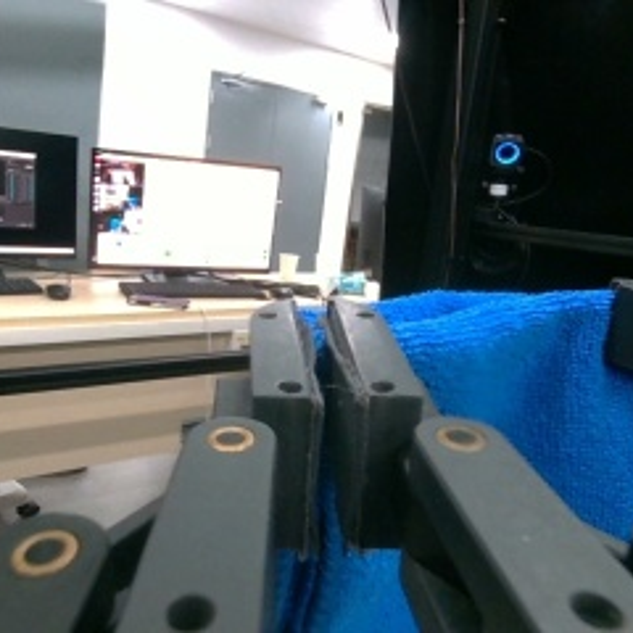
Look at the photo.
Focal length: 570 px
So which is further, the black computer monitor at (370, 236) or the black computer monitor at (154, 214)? the black computer monitor at (370, 236)
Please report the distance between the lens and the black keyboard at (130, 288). around 1.67 meters
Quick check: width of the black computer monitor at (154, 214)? around 0.36 meters
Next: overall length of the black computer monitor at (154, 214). around 0.60 meters
